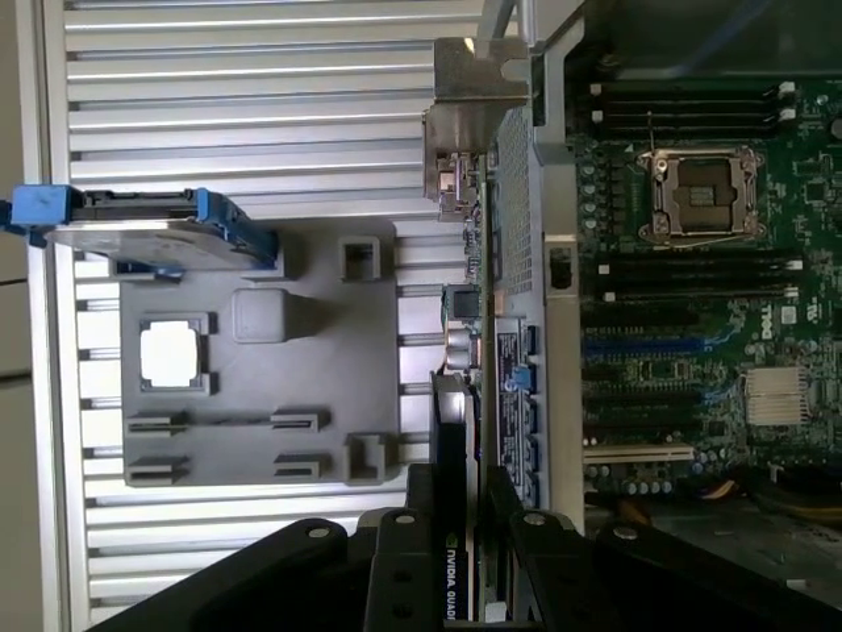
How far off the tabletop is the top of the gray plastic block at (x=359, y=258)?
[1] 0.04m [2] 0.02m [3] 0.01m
1
